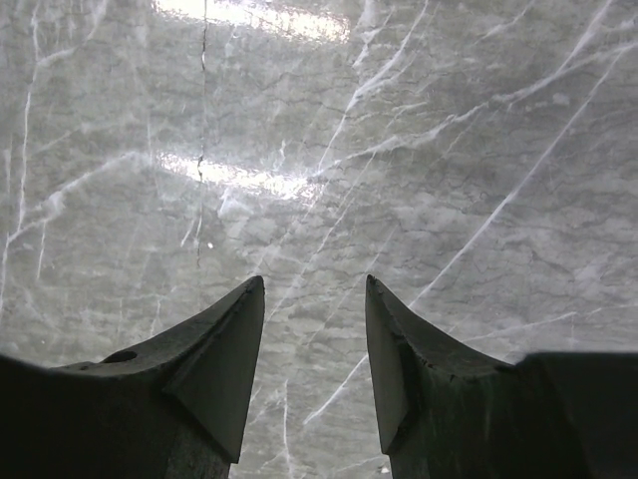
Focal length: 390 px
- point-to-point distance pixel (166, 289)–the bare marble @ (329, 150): 0.168 m
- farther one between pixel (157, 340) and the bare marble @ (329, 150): The bare marble @ (329, 150)
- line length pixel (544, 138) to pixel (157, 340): 0.215 m
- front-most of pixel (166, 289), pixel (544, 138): Pixel (544, 138)
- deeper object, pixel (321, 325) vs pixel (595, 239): Pixel (321, 325)
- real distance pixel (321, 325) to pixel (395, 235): 0.090 m
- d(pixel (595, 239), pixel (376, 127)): 0.145 m
